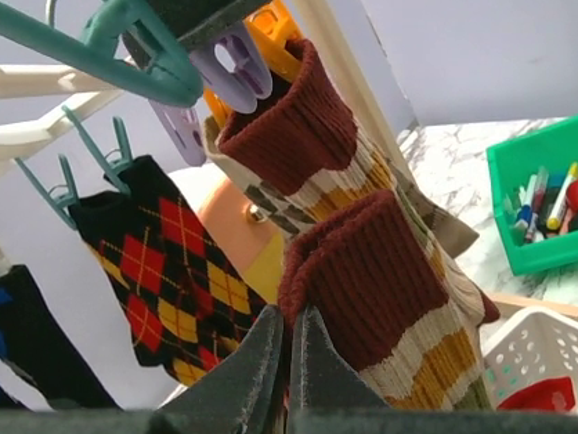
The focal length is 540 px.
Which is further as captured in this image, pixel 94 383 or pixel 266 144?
pixel 94 383

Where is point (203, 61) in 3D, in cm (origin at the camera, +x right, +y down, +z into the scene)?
(-2.4, -4.4, 15.7)

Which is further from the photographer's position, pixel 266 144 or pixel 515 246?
pixel 515 246

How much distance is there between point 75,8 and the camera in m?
0.659

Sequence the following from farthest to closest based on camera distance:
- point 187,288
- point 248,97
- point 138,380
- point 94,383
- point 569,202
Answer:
point 138,380, point 569,202, point 94,383, point 187,288, point 248,97

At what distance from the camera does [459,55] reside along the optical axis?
0.872 meters

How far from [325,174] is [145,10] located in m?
0.117

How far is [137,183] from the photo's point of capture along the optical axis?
406 mm

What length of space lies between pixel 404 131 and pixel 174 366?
0.676 metres

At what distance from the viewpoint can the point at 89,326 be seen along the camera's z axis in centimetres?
67.6

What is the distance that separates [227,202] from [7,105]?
237 mm

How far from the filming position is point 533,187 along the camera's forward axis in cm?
63.9

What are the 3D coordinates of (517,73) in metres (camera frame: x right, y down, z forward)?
(0.351, -0.219, 0.822)

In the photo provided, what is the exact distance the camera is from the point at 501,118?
897mm

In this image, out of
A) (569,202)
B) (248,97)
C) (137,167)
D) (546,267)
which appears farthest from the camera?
(569,202)

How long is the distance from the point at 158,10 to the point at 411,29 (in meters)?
0.830

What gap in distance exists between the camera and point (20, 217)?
0.620m

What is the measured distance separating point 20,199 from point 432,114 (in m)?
0.697

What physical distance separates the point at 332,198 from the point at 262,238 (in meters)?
0.326

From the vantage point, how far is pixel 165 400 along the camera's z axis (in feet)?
2.445

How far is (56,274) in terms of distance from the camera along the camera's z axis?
648mm

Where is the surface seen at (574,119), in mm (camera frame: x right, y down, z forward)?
(330, -113, 612)

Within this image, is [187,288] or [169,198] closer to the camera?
[169,198]
